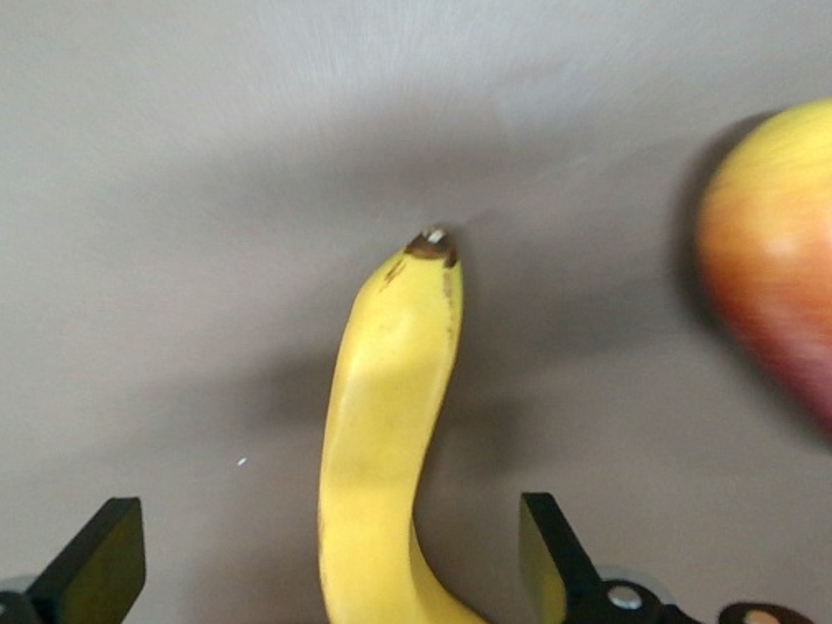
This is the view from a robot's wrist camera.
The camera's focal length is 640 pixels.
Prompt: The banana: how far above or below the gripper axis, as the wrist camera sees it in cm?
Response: Roughly 5.3 cm down.

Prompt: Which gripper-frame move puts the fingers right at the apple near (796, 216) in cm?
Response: You'd move 11.5 cm right, 7.6 cm up and 0.0 cm forward.

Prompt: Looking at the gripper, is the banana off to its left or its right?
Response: right

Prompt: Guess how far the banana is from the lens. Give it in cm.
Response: It's about 20.9 cm away.

